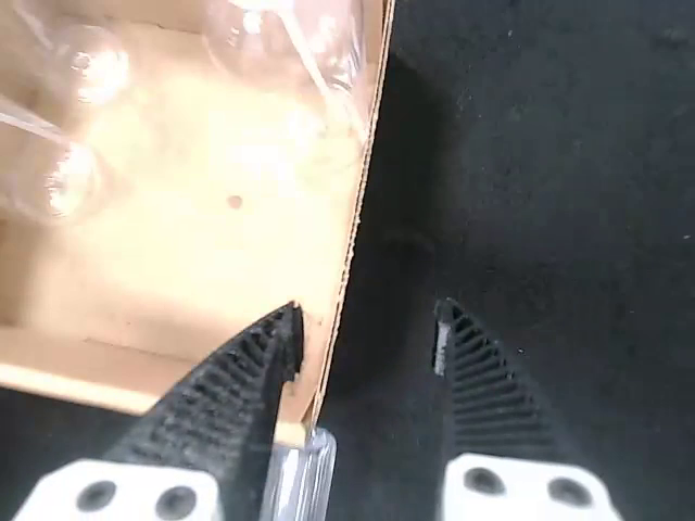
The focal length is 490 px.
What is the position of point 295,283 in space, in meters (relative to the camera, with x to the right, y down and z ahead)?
(-0.018, 0.012, 0.200)

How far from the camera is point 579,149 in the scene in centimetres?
19.7

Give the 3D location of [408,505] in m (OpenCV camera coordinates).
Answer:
(0.026, 0.097, 0.192)

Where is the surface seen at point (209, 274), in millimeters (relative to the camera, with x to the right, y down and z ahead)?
(-54, 8, 203)

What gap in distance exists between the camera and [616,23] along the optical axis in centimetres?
20.0

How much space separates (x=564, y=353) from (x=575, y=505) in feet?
0.42

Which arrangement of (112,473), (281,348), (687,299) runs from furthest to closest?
(687,299), (281,348), (112,473)

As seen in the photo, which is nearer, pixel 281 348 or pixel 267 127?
pixel 281 348

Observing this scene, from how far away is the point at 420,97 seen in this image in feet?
0.67

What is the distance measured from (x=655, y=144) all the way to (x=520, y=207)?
5.8cm

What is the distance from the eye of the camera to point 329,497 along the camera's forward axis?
0.19 meters

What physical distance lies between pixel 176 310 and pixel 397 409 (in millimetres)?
98

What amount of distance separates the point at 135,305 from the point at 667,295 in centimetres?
21.1

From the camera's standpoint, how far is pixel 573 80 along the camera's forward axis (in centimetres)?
19.9

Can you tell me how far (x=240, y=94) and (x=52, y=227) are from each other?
0.318ft

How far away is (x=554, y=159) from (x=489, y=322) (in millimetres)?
70

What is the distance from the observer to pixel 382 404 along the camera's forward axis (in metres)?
0.20

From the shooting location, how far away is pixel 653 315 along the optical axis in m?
0.19

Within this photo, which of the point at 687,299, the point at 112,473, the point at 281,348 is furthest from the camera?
the point at 687,299

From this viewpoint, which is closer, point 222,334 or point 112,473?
point 112,473

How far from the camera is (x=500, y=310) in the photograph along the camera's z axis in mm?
194

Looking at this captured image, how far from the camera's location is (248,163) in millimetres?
205
